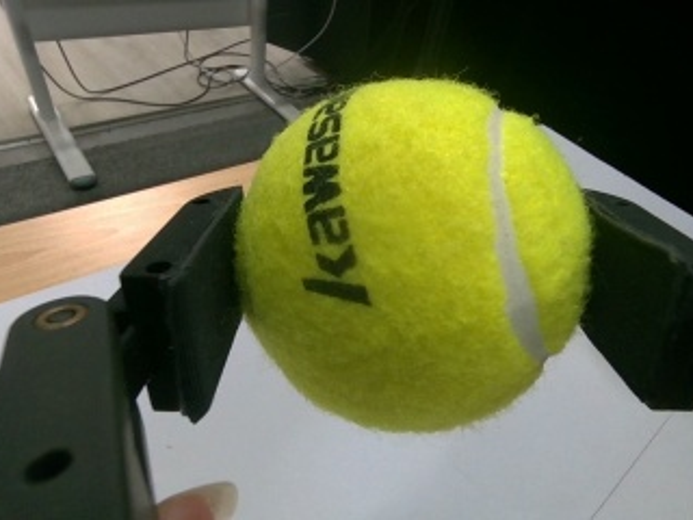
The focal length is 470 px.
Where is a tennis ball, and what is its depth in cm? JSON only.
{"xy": [414, 235], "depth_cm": 7.3}
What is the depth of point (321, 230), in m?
0.08
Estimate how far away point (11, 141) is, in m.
1.47
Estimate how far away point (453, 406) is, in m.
0.08
